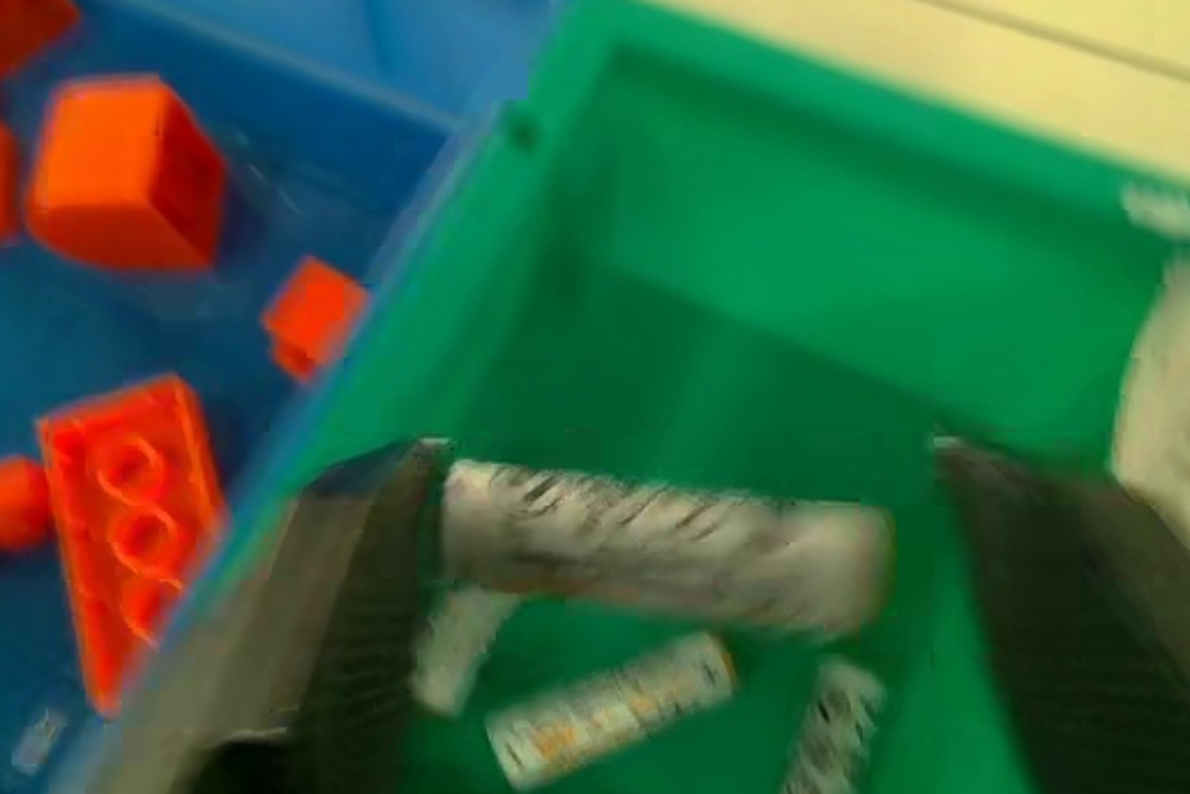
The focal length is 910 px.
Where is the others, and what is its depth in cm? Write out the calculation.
Position in the image: (612, 714)
Endpoints: (496, 759), (729, 657)
Apparent size = √((729 - 496)² + (759 - 657)²) = 254 px
Physical size ≈ 5.0 cm
Distance = focal length · physical size / apparent size = 910 · 5.0 / 254 = 17.9 cm
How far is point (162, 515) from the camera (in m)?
0.184
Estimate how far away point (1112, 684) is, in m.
0.066
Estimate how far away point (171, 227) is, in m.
0.210
